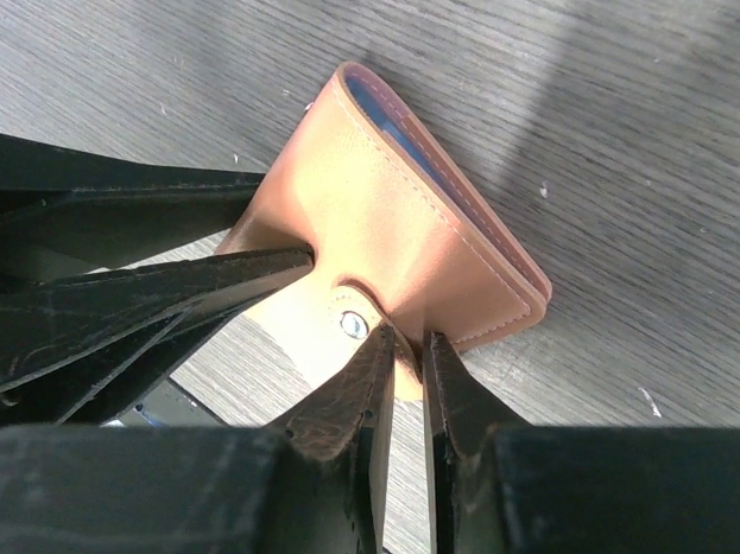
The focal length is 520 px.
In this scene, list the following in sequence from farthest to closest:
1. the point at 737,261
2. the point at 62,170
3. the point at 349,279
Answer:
1. the point at 349,279
2. the point at 62,170
3. the point at 737,261

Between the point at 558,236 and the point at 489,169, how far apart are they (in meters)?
0.023

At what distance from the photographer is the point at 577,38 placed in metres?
0.096

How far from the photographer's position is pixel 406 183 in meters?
0.122

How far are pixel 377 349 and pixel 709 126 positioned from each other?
0.268 ft

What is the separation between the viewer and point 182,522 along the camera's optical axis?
3.2cm

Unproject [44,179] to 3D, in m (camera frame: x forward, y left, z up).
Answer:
(0.119, 0.071, 0.021)

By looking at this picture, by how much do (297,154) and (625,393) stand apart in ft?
0.346

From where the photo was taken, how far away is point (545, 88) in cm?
10.4

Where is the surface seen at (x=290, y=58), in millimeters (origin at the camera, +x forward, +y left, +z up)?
(140, 21, 59)

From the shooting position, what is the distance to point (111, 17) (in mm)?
176

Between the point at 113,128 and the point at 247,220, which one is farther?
the point at 113,128

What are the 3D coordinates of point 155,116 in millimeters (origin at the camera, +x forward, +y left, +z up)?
(190, 76, 57)

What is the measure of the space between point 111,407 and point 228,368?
0.337 ft

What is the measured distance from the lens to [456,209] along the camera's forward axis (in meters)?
0.119

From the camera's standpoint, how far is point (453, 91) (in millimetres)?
117

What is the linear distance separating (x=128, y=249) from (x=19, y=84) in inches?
5.38

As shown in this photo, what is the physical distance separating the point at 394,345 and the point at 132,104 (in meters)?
0.138

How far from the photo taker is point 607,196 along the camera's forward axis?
107 millimetres

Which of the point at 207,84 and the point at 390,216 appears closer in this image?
the point at 390,216

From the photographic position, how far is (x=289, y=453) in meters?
0.035

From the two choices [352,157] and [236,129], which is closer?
[352,157]

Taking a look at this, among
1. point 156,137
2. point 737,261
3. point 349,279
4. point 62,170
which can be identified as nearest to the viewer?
point 737,261
